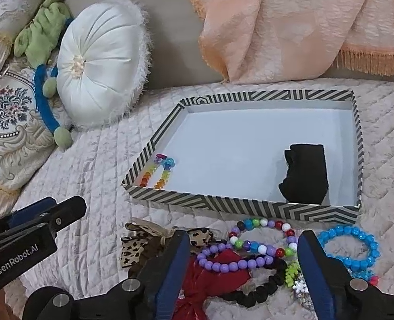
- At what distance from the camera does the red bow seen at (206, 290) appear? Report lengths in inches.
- 8.6 in
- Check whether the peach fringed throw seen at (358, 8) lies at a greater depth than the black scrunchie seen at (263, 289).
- yes
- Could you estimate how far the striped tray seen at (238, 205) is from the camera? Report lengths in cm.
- 27.6 cm
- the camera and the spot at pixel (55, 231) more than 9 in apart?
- no
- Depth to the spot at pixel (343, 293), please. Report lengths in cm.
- 6.2 cm
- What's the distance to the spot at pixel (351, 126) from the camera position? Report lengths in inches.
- 12.6 in
